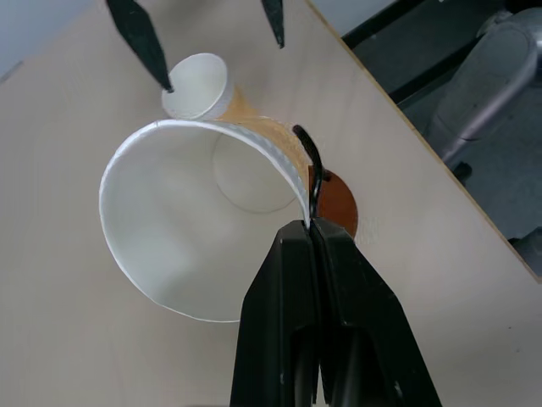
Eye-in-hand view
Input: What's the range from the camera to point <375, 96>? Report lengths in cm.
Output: 33.4 centimetres
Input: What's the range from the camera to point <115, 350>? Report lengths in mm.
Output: 373 millimetres
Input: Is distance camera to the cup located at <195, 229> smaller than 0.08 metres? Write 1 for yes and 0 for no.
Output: 0
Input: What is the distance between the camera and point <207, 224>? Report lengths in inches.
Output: 5.8 inches
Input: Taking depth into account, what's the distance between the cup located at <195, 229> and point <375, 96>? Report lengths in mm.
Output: 264 millimetres
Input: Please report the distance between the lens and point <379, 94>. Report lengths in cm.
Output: 33.3 centimetres
